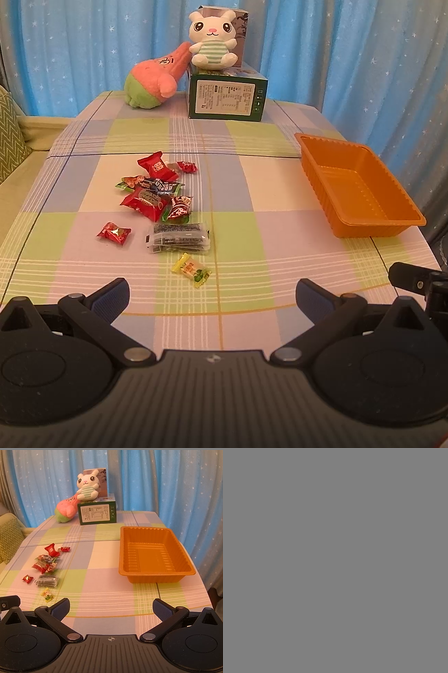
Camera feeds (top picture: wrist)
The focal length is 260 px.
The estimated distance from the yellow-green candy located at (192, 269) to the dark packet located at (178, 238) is 2 in.
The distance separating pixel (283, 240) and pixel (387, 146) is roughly 39 in.
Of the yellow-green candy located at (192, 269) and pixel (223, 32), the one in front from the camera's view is the yellow-green candy located at (192, 269).
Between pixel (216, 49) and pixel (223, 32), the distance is 2 in.
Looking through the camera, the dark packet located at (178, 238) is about 13 in away.
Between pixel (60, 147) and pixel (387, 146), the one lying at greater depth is pixel (387, 146).
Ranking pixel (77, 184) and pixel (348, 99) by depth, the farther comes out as pixel (348, 99).
